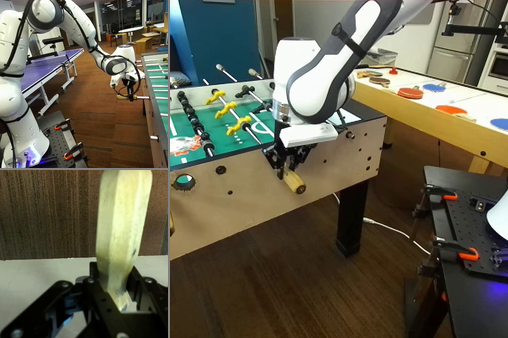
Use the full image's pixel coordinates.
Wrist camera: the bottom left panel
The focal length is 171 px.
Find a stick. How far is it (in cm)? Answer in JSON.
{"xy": [123, 228], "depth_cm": 11.5}
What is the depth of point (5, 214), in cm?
91.9
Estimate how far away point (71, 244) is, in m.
1.034
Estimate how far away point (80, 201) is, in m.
0.935
